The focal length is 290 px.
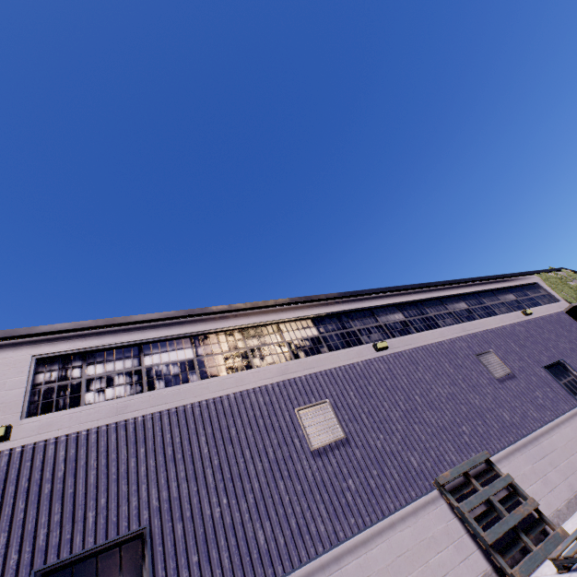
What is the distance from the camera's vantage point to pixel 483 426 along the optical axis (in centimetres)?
845

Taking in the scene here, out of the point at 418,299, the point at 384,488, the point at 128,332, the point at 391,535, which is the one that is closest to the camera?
the point at 391,535

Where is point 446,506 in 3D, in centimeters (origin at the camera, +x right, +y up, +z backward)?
(357, -494, -661)

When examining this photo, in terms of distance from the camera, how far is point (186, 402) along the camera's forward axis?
6.77 m

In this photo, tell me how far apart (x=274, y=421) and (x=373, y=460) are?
99.2 inches

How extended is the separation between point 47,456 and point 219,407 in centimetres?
320

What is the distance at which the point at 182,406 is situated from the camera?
6.68 meters

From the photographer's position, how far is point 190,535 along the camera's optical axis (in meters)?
5.16

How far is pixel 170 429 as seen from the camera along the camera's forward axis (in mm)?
6284

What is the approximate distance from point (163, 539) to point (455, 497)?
618cm

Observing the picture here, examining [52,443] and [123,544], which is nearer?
[123,544]

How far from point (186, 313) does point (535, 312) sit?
615 inches

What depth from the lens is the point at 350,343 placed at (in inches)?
379

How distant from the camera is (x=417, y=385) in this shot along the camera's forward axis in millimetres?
8882

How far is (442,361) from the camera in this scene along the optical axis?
991cm

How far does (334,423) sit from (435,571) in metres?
3.19

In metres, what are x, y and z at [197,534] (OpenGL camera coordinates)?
(-1.61, -4.36, -5.19)

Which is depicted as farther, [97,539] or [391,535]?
[391,535]

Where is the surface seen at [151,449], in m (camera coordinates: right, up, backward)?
(-2.76, -3.26, -5.93)

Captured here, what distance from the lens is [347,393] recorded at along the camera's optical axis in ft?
26.4

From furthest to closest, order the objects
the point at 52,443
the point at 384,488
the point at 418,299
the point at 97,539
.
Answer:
1. the point at 418,299
2. the point at 384,488
3. the point at 52,443
4. the point at 97,539

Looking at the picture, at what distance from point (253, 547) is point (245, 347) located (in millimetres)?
4393

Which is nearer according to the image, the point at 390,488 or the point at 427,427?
the point at 390,488
